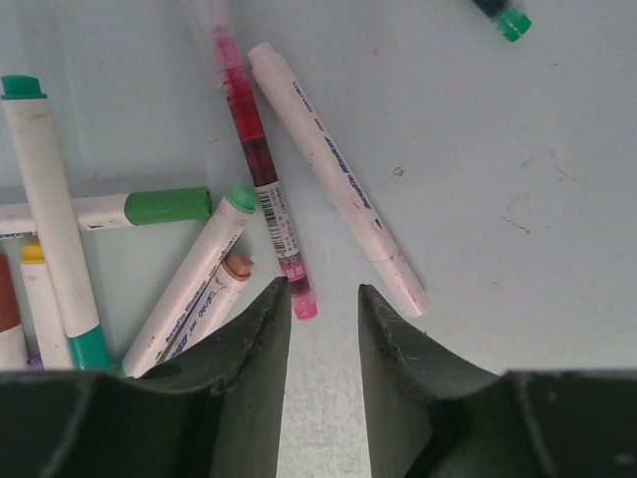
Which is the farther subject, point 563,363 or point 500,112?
point 563,363

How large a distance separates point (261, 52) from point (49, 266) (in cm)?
10.9

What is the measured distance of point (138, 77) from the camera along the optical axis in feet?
0.52

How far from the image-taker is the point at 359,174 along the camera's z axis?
0.566 feet

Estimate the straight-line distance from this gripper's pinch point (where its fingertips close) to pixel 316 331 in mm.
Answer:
46

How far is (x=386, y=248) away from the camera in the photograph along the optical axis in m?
0.17

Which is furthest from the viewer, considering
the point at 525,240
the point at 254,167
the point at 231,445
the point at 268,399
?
the point at 525,240

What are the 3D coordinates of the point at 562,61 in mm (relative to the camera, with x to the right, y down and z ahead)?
(96, -70, 165)

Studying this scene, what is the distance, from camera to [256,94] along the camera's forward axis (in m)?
0.16

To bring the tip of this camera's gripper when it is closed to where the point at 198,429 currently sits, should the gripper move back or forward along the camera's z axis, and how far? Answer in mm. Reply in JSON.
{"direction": "back", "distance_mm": 98}

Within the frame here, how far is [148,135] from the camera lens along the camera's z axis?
0.16 metres

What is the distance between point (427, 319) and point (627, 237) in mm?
96

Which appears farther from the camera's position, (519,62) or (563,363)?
(563,363)

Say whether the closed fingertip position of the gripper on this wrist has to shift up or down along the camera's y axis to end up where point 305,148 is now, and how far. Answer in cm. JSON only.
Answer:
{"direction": "up", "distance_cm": 5.2}

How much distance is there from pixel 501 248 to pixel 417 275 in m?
0.04

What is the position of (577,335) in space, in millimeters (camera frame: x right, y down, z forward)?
(123, 45, 199)

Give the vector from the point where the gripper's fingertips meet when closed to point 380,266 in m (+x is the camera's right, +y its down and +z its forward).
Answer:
(0.024, -0.007, 0.026)

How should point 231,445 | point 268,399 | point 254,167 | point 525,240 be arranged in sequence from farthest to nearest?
point 525,240
point 254,167
point 268,399
point 231,445

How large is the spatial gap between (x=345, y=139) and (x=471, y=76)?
5.4 cm

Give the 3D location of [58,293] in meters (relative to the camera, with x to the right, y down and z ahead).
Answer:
(-0.096, 0.020, 0.158)

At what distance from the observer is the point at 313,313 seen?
0.18m

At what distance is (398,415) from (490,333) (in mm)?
150

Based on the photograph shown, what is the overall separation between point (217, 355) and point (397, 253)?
0.350 feet

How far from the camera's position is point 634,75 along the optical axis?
168 millimetres

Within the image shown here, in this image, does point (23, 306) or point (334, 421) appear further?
point (334, 421)

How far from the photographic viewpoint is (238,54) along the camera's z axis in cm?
15.5

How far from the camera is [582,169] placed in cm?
17.7
